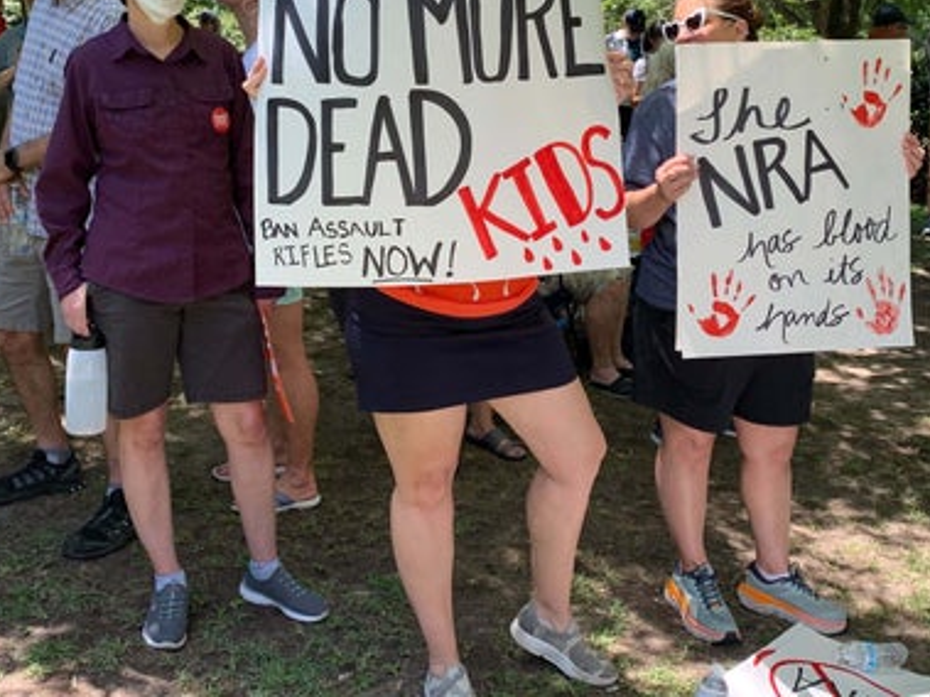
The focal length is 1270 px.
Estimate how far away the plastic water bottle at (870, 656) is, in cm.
323.8
